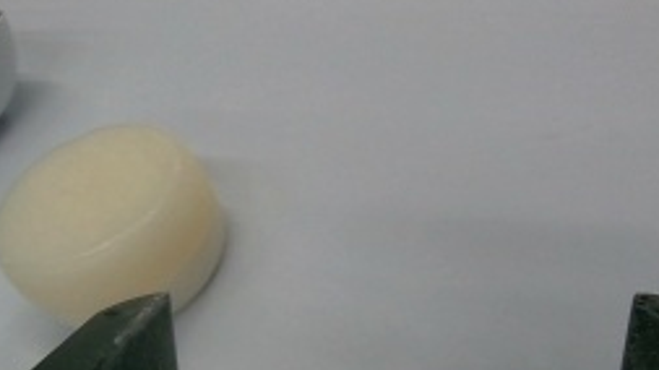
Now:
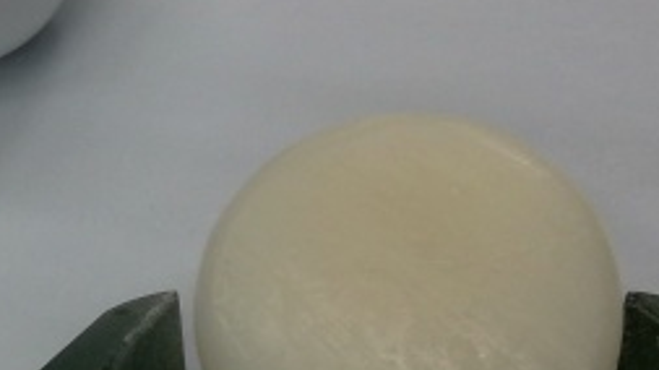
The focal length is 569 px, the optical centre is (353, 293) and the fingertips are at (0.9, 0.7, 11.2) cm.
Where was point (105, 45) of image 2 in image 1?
[30, 127]
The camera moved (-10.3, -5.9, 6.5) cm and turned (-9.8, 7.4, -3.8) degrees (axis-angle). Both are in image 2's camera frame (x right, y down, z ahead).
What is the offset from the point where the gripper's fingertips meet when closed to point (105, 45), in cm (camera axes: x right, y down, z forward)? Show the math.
Same point in image 1: (30, 127)
Lens distortion: small
Without the rotation = (30, 127) rotated by (9.8, -7.4, 3.8) degrees = (-88, -35)
Disparity in x = -88 − 105 = -193 px
Pixels from centre = -88 − 353 = -441 px
Depth = (focal length × move right − pixels from centre × move ahead) / disparity = (569 × (-10.3) − (-441) × 6.5) / (-193) = (-5860.7 − (-2866.5)) / (-193) = -2994.2 / (-193) = 15.5 cm
Right of the camera = (x − centre x) × depth / focal length = (105 − 353) × 15.5 / 569 = -6.8 cm
Down from the camera = (y − centre y) × depth / focal length = (45 − 293) × 15.5 / 569 = -6.8 cm
From the fingertips = (right, down, depth) − fingertips = (-6.8, -6.8, 15.5) − (0.9, 0.7, 11.2) = (-7.7, -7.5, 4.3) cm
Would closing now pinch that exact spot? no
